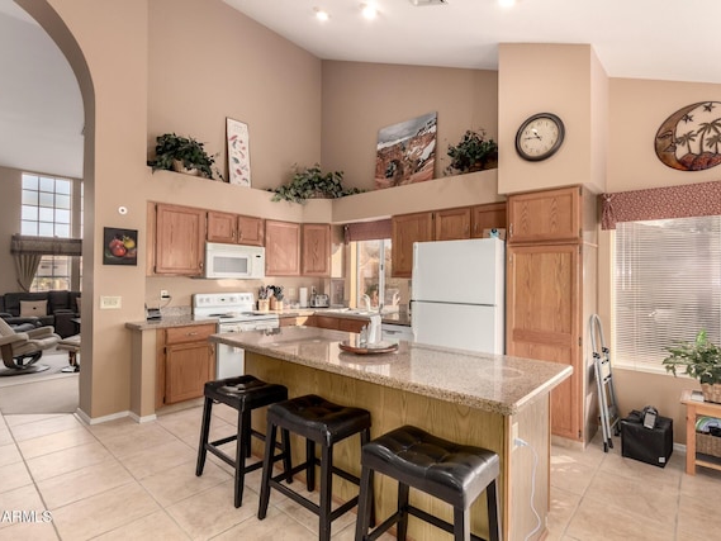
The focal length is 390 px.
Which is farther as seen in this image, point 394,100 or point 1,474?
point 394,100

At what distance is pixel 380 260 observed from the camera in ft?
18.1

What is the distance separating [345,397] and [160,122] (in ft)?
12.7

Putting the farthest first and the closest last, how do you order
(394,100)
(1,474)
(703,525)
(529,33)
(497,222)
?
(394,100) → (497,222) → (529,33) → (1,474) → (703,525)

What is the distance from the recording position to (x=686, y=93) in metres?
3.23

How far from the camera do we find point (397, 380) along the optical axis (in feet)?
5.76

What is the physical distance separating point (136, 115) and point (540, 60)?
3.81 meters

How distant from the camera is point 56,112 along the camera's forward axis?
269 inches

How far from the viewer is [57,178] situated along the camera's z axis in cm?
1035

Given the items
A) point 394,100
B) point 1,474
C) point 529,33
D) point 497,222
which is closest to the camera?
point 1,474

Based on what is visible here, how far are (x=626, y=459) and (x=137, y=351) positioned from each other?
4.32 m

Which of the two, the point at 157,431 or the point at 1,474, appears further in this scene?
the point at 157,431

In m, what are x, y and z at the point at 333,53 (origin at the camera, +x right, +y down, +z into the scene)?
(-0.38, -3.10, 5.66)

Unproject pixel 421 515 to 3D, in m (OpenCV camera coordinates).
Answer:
(0.28, 1.12, 1.79)

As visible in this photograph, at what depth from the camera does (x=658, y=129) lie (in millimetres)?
3347

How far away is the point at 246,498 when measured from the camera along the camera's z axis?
2.47 metres

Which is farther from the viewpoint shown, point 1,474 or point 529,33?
point 529,33

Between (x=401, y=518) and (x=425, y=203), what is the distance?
11.0 ft

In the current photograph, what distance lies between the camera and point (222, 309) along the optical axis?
494 cm

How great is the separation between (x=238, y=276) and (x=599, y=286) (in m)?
3.92

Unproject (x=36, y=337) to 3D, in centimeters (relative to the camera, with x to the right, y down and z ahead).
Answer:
(-495, 103, 611)

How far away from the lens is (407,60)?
4791 millimetres

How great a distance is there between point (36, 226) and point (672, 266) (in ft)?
41.0
